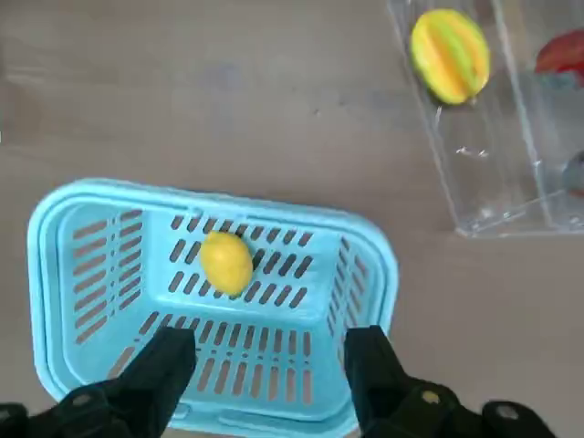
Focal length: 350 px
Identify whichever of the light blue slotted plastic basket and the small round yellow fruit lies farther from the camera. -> The small round yellow fruit
